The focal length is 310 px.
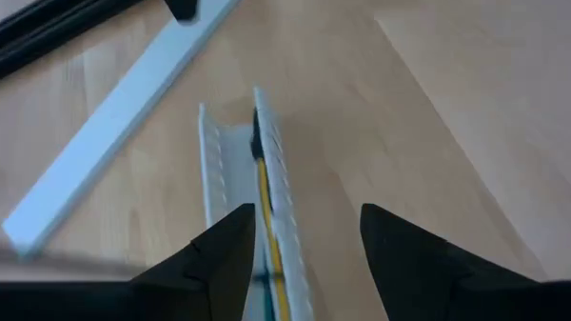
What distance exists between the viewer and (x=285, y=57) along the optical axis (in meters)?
0.29

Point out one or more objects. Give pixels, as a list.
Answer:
- yellow cable (265, 204)
- strip (275, 170)

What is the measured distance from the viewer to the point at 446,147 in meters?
0.22

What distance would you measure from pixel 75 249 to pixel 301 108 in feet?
0.78

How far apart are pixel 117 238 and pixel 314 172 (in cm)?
18.1

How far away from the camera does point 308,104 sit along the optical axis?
0.26 m

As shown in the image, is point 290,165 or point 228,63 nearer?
point 290,165

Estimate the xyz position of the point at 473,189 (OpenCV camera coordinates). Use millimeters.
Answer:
(125, 19, 204)

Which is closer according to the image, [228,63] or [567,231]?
[567,231]

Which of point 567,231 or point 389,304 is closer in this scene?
point 389,304

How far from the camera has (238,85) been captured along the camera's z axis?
0.949ft

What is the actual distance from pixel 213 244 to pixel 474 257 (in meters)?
0.06

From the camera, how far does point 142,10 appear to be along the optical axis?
366mm

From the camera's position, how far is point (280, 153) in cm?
24.8

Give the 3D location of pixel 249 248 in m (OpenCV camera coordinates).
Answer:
(-0.011, 0.026, 0.092)

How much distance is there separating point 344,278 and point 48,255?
0.27m

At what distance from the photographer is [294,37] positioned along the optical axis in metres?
0.29

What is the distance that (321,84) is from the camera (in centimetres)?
26.5
